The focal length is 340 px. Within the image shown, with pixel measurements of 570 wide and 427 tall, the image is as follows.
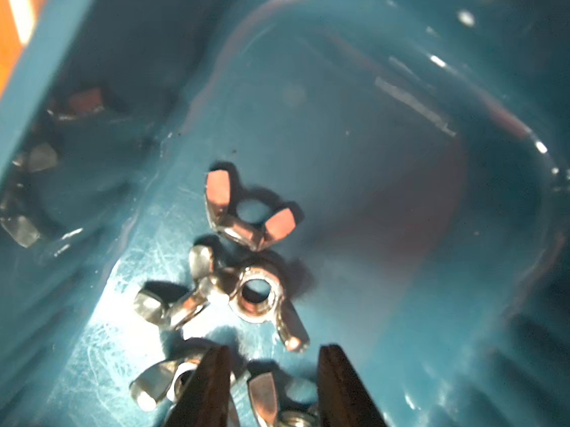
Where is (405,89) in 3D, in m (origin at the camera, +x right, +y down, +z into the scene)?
(0.040, -0.040, 0.114)

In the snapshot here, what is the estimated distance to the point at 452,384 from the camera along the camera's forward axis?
14.4 cm

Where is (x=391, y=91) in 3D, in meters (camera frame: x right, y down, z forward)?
(0.036, -0.039, 0.114)

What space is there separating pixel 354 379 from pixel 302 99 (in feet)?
0.25

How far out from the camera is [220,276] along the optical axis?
0.12 meters

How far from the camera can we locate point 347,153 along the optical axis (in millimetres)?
118

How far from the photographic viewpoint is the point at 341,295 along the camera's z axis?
0.13m

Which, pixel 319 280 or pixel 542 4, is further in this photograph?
pixel 319 280

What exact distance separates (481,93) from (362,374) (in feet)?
0.35

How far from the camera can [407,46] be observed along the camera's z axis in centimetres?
11.0

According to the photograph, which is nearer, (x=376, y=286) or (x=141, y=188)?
(x=141, y=188)

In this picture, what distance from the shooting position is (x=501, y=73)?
0.356 feet

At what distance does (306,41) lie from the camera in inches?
4.18

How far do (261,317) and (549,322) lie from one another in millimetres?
100

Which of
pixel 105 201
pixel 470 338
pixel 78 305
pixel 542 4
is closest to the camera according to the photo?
pixel 542 4

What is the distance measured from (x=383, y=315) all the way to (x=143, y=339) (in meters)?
0.09

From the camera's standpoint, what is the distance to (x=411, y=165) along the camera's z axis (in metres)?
0.12

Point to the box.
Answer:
(51, 127)
